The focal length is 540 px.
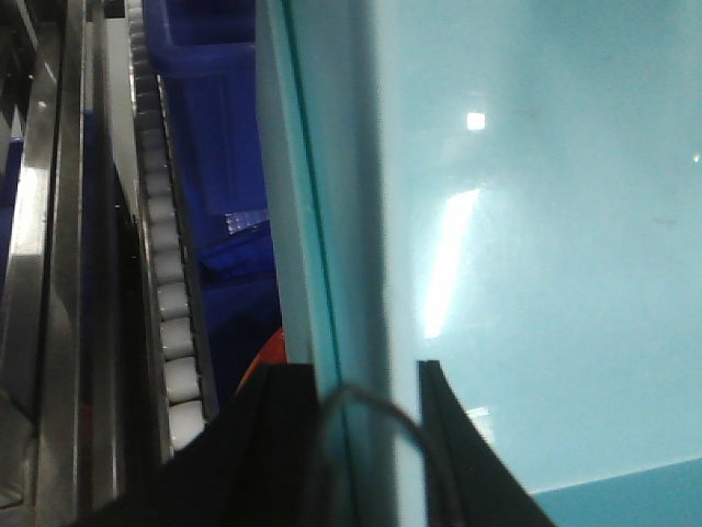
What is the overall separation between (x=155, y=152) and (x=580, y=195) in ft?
1.390

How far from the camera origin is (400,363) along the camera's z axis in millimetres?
83

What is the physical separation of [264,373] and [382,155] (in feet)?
0.163

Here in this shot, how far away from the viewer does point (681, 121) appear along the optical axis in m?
0.216

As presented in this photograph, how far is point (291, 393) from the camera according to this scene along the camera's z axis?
9.8 cm

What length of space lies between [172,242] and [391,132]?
1.365 feet

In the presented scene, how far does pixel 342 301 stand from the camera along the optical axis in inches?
3.77

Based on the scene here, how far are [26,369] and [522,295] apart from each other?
1.026 feet

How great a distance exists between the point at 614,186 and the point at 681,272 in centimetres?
4.4

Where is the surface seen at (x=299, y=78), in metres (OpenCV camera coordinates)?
(-0.008, -0.033, 0.111)

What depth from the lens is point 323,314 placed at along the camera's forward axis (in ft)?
0.324

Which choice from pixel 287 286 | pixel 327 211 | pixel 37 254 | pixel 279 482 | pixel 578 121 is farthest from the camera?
pixel 37 254

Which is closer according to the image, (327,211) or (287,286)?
(327,211)

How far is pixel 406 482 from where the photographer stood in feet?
0.274

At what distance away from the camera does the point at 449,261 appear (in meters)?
0.185

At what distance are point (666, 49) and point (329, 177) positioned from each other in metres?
0.182

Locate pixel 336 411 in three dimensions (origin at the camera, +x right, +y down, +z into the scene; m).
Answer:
(0.000, 0.031, 0.097)

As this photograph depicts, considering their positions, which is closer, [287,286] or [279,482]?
[279,482]

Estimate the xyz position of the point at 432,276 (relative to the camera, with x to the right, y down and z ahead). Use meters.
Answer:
(0.032, 0.013, 0.184)

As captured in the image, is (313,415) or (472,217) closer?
(313,415)

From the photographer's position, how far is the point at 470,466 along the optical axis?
74mm

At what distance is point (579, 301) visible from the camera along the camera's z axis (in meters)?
0.202

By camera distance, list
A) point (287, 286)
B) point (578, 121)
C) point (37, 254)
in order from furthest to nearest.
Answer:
point (37, 254) > point (578, 121) > point (287, 286)
